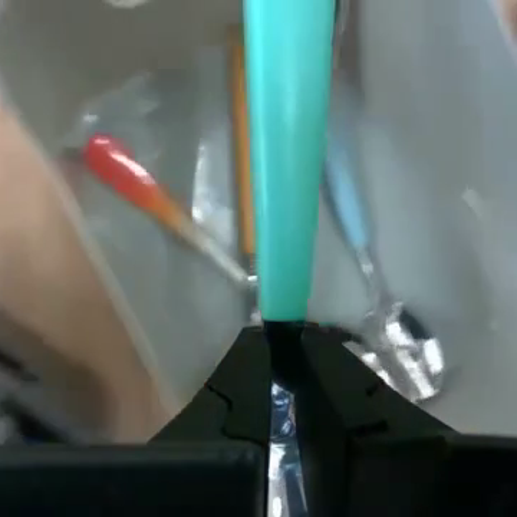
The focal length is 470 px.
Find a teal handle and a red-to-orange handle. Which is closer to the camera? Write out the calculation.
Teal handle: at (289, 23), depth ≈ 7.5 cm
Red-to-orange handle: at (109, 160), depth ≈ 19.0 cm
Depths: 7.5 < 19.0
Answer: teal handle
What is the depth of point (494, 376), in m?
0.193
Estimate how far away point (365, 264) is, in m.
0.208
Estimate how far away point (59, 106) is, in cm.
19.1
